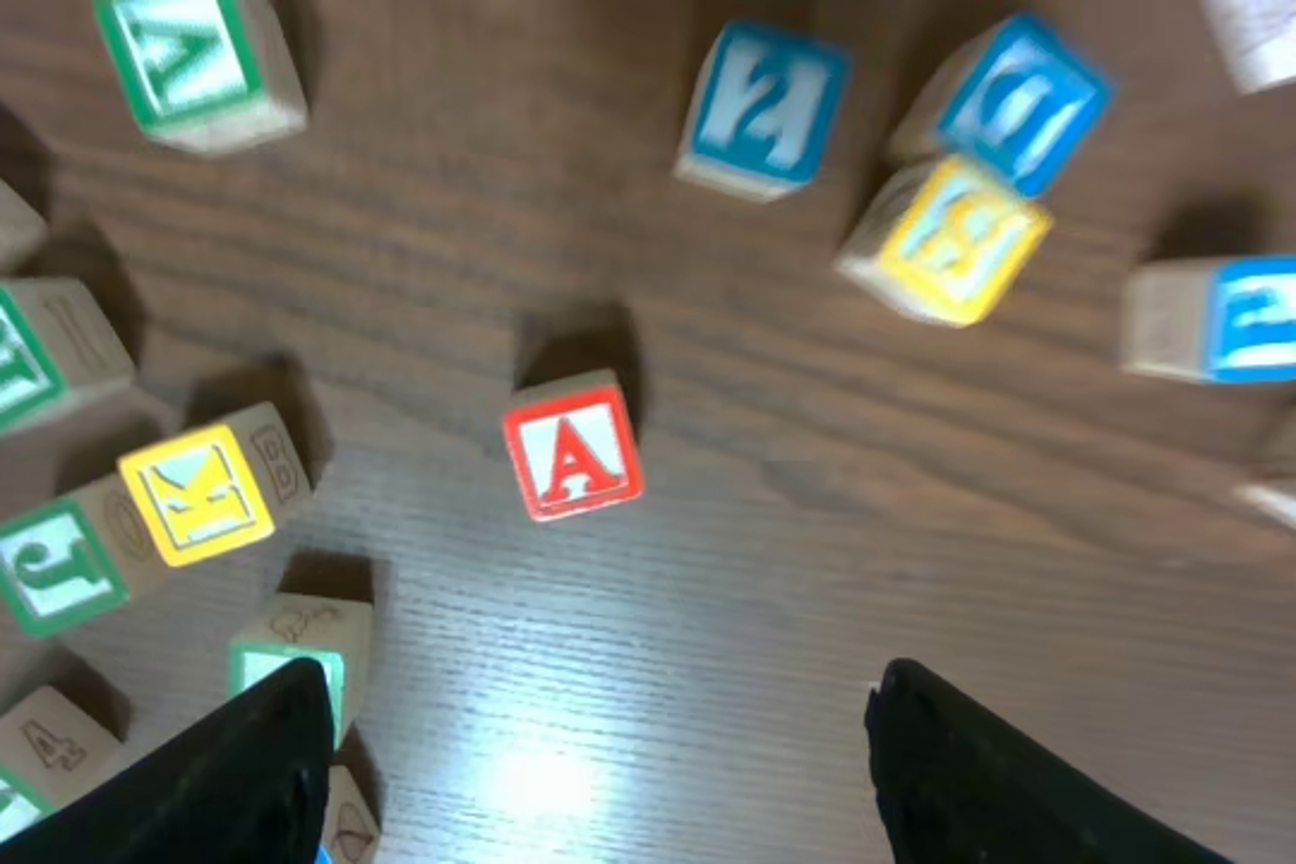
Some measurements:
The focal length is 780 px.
[request] Is the blue block at column 1030, row 104 to the left or right of the red-edged block at column 572, row 445 in the image?
[reply] right
[request] Which way across the photo must the red-edged block at column 572, row 445 be dragged so that it reaches the yellow cube at column 951, row 231? Answer right or left.
[reply] right
[request] Is the blue block at column 1030, row 104 over 2 cm across? (yes/no)
[reply] yes
[request] To drag the red-edged block at column 572, row 445 across to the blue block at column 1030, row 104, does it go up or down in the image?
[reply] up
[request] Say whether the red-edged block at column 572, row 445 appears up or down from the yellow cube at column 951, row 231 in the image.
[reply] down
